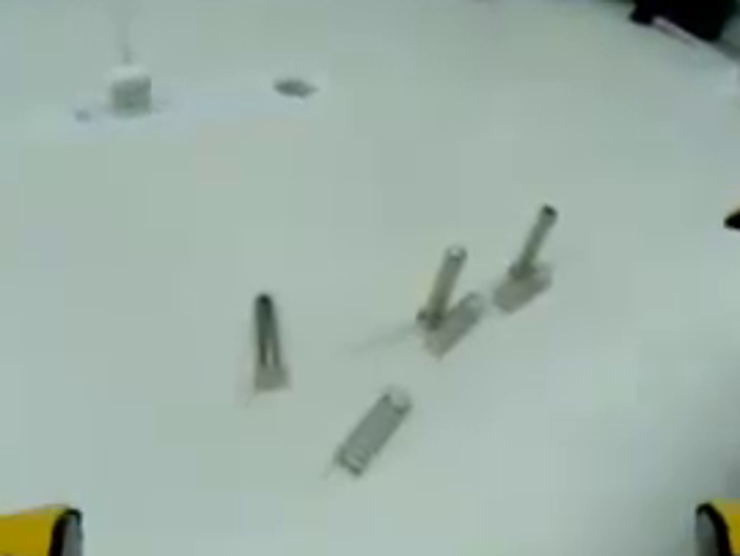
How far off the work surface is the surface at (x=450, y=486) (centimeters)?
0.0 cm
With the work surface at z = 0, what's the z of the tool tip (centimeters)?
13.1 cm
